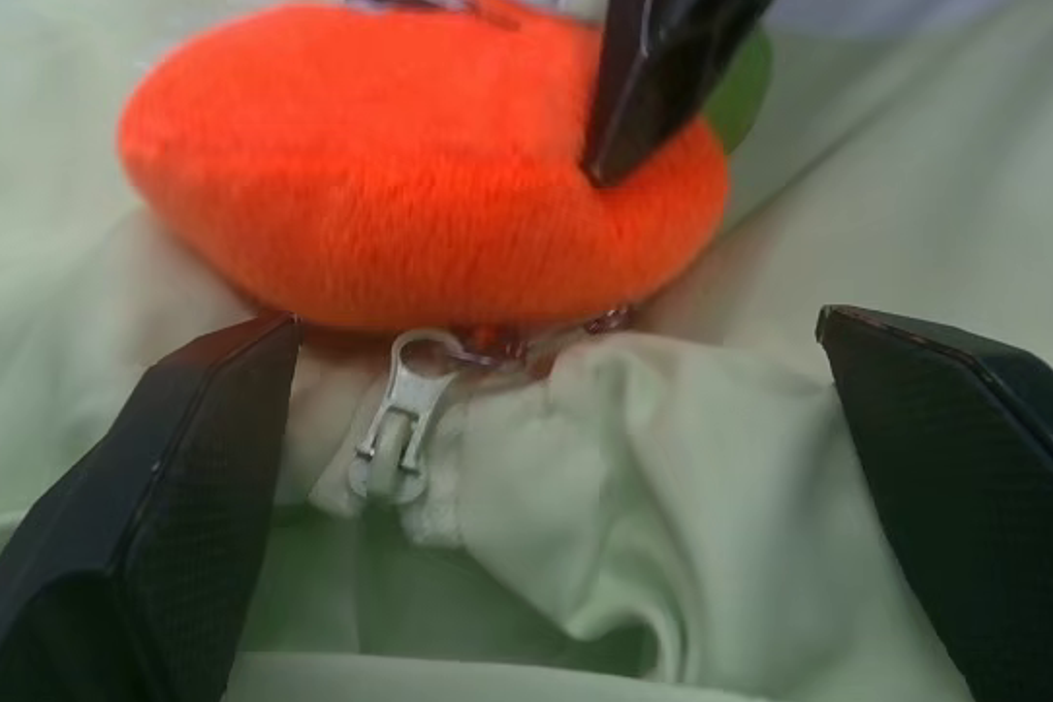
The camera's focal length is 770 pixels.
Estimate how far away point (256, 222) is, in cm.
10.0
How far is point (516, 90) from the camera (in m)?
0.105
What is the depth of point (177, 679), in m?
0.064
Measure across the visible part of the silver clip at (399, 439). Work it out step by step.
True size ≈ 2.5 cm
Edge pixels: (380, 501), (434, 331)
Size in pixels = √((434 − 380)² + (501 − 331)²) = 178 px
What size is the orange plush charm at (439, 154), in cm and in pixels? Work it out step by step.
True size ≈ 8.8 cm
Edge pixels: (125, 165), (720, 146)
Size in pixels = √((720 − 125)² + (165 − 146)²) = 595 px
